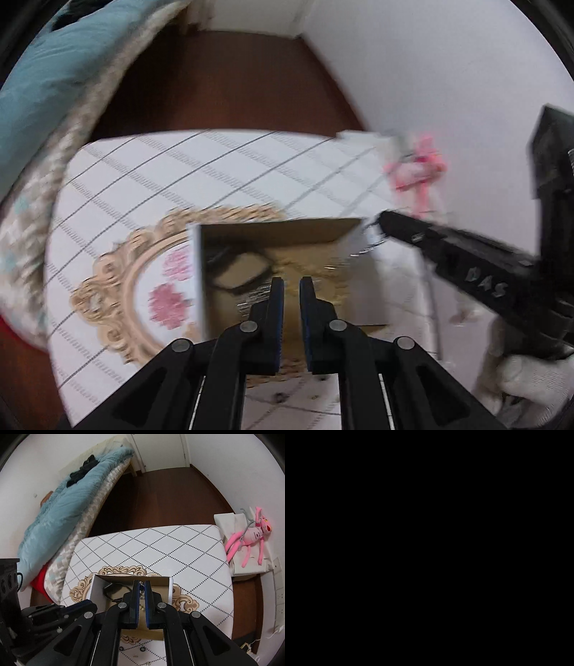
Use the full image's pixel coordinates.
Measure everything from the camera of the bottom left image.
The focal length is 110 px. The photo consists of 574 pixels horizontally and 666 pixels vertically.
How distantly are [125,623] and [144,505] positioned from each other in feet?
4.04

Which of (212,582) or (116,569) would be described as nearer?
(212,582)

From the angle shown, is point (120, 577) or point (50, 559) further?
point (50, 559)

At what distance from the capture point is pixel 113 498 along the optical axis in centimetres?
142.5

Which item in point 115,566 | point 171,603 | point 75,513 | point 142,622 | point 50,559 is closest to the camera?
point 171,603

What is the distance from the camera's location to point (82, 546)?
16.66 inches

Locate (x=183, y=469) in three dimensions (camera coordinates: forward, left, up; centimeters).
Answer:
(142.6, -75.5, 154.5)

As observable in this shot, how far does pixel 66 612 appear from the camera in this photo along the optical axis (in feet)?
0.34

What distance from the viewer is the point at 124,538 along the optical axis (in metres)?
0.37

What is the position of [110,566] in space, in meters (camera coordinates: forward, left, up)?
(0.333, 0.097, -0.034)

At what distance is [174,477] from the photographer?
131.1 cm

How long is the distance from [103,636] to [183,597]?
22.4 centimetres

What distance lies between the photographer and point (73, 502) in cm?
45.6

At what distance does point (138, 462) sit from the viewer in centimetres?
146.8

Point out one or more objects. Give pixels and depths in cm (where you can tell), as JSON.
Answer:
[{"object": "desk", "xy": [178, 548], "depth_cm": 29.3}, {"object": "thin chain", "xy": [141, 590]}, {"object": "open cardboard box", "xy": [127, 579], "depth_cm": 23.8}, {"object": "ornate gold-bordered mat", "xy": [185, 602], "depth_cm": 22.4}, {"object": "pink plush toy", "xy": [253, 533]}]

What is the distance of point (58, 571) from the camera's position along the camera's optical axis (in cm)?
39.6

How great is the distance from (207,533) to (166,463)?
2020 mm

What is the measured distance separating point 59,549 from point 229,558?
872 millimetres
